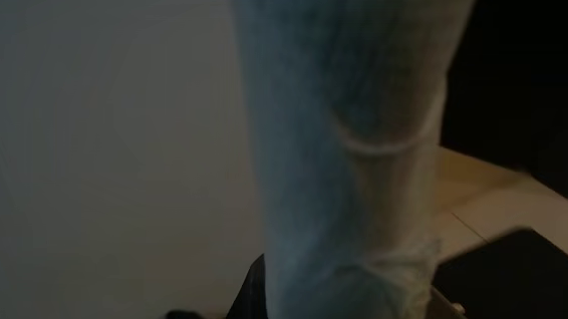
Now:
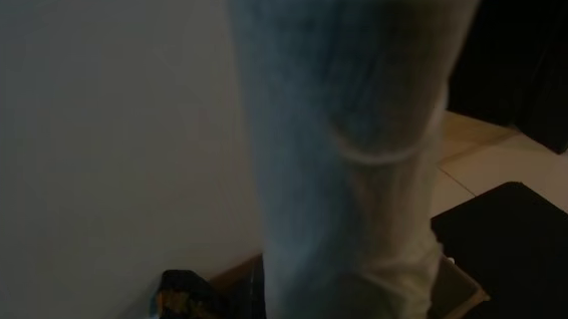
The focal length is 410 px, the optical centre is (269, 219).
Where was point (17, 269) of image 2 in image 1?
[21, 308]
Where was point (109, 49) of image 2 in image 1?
[127, 101]
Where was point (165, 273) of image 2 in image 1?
[168, 313]
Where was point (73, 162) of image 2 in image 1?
[84, 206]
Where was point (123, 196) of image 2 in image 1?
[132, 239]
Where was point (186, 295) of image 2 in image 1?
out of view
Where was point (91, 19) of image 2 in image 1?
[111, 73]
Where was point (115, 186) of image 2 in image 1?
[125, 229]
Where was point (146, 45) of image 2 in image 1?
[162, 97]
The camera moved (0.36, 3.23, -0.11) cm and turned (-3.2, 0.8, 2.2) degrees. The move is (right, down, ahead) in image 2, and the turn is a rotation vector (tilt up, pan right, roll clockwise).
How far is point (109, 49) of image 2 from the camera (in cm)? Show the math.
Same point in image 1: (127, 101)
Lens distortion: small
With the camera's turn undone = (127, 101) rotated by (3.2, -0.8, -2.2) degrees = (113, 81)
Parallax in y = 81 - 49 = 32 px
Pixels from centre = 81 - 219 = -138 px
Depth = (focal length * move down - pixels from centre * move ahead) / parallax = (410 * 3.23 - (-138) * (-0.11)) / 32 = (1324.3 - 15.18) / 32 = 1309.12 / 32 = 40.9 cm
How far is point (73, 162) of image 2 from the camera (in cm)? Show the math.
Same point in image 1: (84, 206)
Lens distortion: small
With the camera's turn undone = (84, 206) rotated by (3.2, -0.8, -2.2) degrees = (76, 190)
Parallax in y = 190 - 162 = 28 px
Pixels from centre = 190 - 219 = -29 px
Depth = (focal length * move down - pixels from centre * move ahead) / parallax = (410 * 3.23 - (-29) * (-0.11)) / 28 = (1324.3 - 3.19) / 28 = 1321.11 / 28 = 47.2 cm
